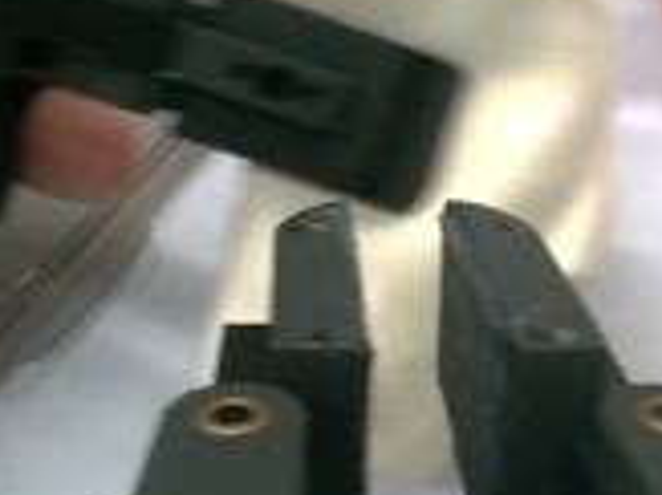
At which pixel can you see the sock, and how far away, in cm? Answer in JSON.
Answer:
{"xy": [485, 6], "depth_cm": 12.8}

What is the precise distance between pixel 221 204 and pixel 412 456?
93mm

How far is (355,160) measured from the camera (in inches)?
5.02

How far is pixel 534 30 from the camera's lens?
0.13 metres

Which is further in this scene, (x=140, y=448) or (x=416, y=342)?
(x=140, y=448)

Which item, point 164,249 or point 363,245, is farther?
point 164,249

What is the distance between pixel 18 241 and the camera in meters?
0.22

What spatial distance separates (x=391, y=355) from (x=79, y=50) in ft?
0.19

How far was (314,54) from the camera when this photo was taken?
125 mm

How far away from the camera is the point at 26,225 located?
22.1 centimetres

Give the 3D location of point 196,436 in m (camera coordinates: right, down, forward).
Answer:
(-0.010, 0.014, 0.065)

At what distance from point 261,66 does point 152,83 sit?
1.5 centimetres

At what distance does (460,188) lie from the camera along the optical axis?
133 millimetres

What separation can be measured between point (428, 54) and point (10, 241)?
13.4 cm

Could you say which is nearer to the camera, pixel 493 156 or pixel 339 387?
pixel 339 387

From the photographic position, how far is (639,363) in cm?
15.3

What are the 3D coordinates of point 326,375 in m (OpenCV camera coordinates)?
(0.000, 0.010, 0.071)

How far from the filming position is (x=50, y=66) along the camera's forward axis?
0.378 feet
